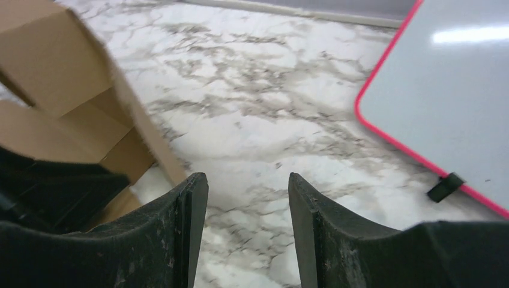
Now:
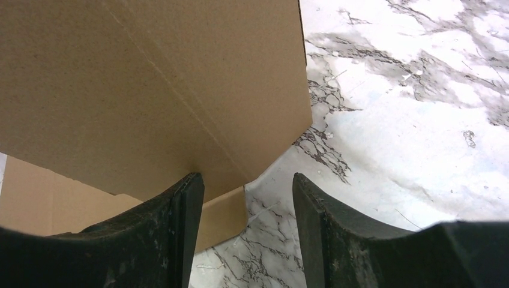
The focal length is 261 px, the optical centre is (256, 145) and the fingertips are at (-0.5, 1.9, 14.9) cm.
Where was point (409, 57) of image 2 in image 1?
[201, 99]
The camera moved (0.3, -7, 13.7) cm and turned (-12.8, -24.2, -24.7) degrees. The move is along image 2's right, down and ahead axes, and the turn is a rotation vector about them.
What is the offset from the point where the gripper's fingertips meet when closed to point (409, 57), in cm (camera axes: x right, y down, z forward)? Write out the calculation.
Match in image 1: (201, 99)
Lens distortion: small
Corrected for the turn = (201, 99) rotated by (12.8, 24.2, 24.7) degrees = (350, 39)
Disparity in x = 350 − 409 = -59 px
Pixels from centre = 350 − 256 = 94 px
Depth = (focal length × move right − pixels from centre × move ahead) / disparity = (261 × 0.3 − 94 × 13.7) / (-59) = (78.3 − 1287.8) / (-59) = -1209.5 / (-59) = 20.5 cm
Right of the camera ≈ 12.2 cm
Down from the camera ≈ -7.0 cm
From the fingertips = (right, down, depth) − fingertips = (12.2, -7.0, 20.5) − (-0.5, 1.9, 14.9) = (12.7, -8.9, 5.6) cm
Is that point where the fingertips would close? no
